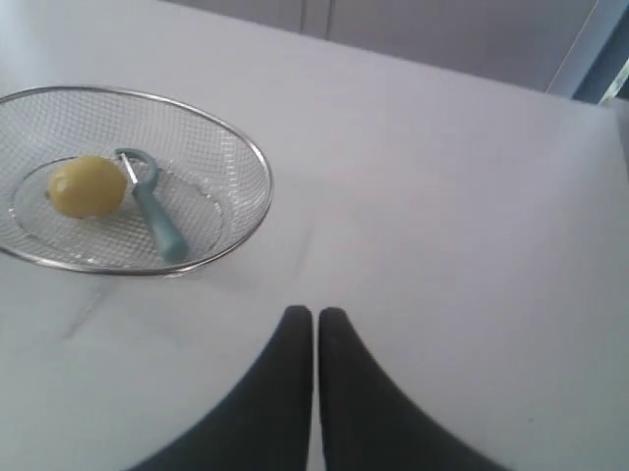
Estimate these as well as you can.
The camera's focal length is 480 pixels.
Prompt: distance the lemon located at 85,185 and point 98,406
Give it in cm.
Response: approximately 18.8 cm

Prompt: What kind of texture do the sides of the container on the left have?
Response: A fine wire mesh

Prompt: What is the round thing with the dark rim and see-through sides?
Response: It is a wire mesh basket.

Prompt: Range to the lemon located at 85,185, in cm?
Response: approximately 43.6 cm

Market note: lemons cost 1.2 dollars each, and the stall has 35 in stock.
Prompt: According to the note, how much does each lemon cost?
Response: Each lemon costs 1.2 dollars.

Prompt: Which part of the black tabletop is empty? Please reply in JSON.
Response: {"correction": "The tabletop is white or pale grey, not black.", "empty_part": "the right side"}

